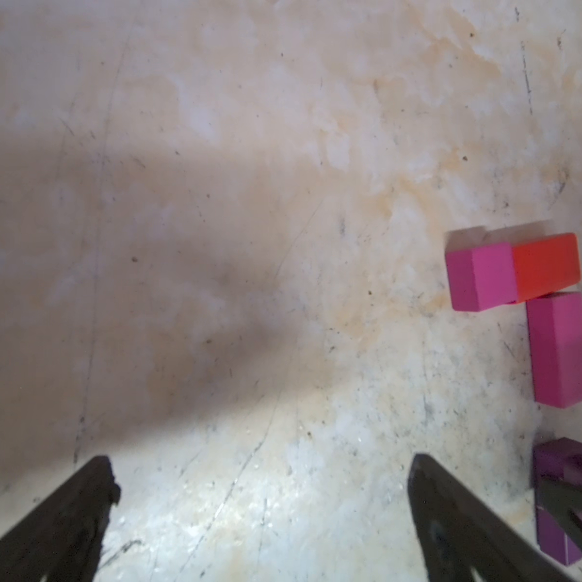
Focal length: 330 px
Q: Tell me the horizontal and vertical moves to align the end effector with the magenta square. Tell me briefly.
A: Move the gripper 111 mm to the right and 19 mm up.
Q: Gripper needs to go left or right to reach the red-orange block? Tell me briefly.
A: Hmm, right.
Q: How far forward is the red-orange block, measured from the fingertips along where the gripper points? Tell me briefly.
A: Roughly 105 mm.
